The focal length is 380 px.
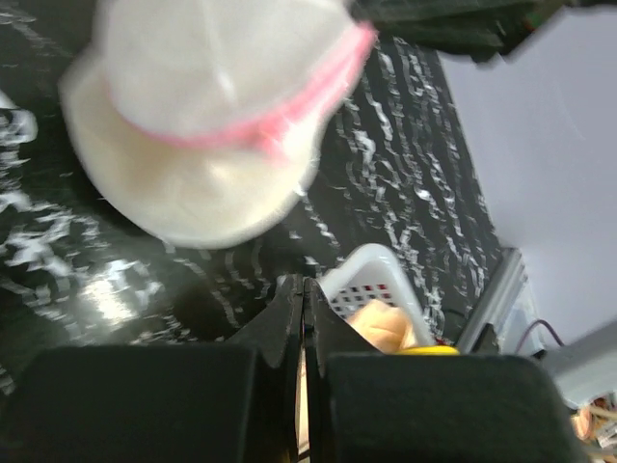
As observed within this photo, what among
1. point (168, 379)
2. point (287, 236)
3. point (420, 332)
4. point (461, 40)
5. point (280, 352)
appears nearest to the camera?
point (168, 379)

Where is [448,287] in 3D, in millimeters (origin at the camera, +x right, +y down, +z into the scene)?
(219, 83, 590)

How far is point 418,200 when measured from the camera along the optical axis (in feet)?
1.78

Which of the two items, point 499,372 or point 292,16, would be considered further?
point 292,16

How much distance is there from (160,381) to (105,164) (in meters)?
0.23

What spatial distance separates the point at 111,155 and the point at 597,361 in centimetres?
51.3

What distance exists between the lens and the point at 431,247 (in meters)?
0.56

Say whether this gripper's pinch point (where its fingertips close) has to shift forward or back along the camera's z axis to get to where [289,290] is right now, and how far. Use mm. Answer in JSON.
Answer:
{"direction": "back", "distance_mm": 26}

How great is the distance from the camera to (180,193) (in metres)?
0.22

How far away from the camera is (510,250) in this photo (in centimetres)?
79.9

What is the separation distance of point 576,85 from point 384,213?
0.39m

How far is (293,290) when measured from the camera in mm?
124

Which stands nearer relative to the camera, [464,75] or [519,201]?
[464,75]

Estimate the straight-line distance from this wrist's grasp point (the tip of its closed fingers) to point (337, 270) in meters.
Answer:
0.13

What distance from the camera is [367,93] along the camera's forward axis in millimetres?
471

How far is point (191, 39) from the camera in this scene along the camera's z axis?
17.0 cm

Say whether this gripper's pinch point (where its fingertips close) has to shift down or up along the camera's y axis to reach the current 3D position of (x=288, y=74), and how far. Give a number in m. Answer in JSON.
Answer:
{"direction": "up", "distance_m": 0.092}

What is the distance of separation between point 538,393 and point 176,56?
189 mm

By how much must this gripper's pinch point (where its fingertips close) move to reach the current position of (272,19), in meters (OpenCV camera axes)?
(-0.015, -0.116, 0.018)

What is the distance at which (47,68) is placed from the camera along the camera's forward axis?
0.805ft

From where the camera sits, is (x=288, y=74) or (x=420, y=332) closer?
(x=288, y=74)

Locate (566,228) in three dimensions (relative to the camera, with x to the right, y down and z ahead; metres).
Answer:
(0.491, -0.013, 0.713)

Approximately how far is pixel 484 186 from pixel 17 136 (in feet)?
2.25

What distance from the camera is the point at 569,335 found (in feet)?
2.76

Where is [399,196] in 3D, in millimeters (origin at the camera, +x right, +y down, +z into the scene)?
(121, -53, 510)

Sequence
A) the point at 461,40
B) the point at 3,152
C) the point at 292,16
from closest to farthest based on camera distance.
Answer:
the point at 292,16, the point at 461,40, the point at 3,152

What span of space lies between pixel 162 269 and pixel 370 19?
225 mm
